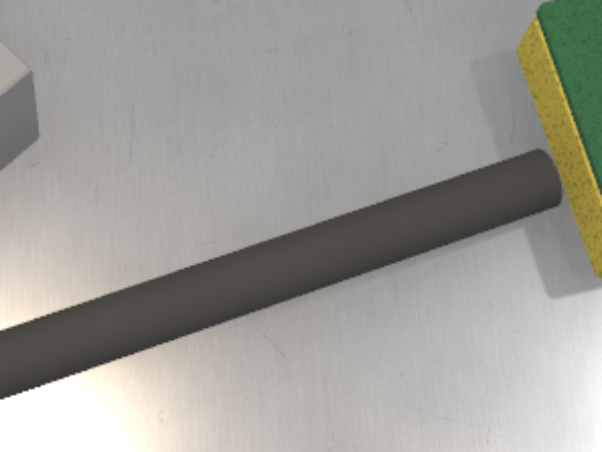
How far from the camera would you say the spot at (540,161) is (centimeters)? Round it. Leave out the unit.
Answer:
60
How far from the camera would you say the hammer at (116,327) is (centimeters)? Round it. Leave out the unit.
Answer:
55
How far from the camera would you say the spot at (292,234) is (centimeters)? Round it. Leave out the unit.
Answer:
58
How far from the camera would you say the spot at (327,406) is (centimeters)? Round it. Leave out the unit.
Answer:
58
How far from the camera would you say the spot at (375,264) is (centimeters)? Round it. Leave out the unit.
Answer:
59
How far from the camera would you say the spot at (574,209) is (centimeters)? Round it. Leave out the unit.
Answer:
62
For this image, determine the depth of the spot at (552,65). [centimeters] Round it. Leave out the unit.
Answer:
61
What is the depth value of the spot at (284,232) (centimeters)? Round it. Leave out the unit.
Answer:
60
